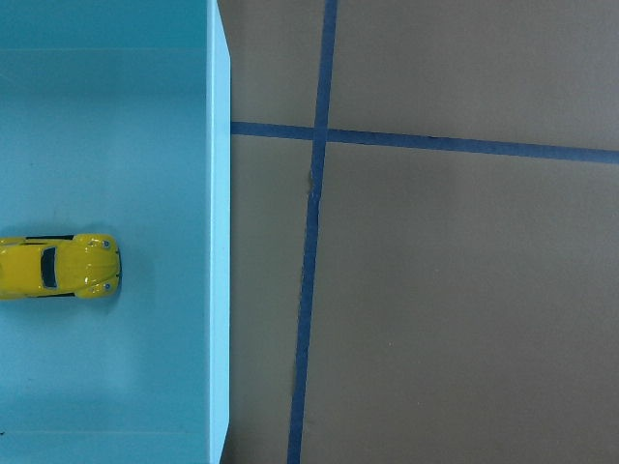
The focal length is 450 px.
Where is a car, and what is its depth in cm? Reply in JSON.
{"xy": [60, 267], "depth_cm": 32.0}
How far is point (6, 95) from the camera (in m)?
0.355
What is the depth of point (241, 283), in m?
0.355
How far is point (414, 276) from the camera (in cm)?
35.5
